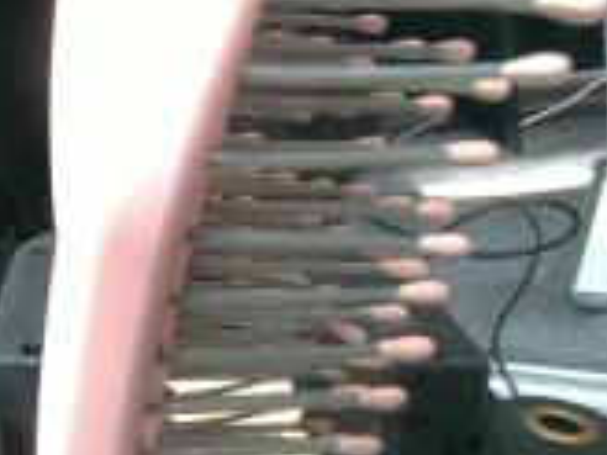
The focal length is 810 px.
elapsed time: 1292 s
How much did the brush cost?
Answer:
Can't tell from the photo.
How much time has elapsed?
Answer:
The elapsed time is 1292 seconds.
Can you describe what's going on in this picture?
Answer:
A pink hairbrush is seen close up, with its grey bristles and pale pink tips pointing to the right. Behind it is a grey surface with a looping black cable and some dark objects. The picture is a little blurry.
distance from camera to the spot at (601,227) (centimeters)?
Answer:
154.5 centimeters
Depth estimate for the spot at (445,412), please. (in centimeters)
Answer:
8.2 centimeters
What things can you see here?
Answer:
A hairbrush, a black cable, dark objects and a grey surface.
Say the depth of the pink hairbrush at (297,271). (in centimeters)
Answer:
7.7 centimeters
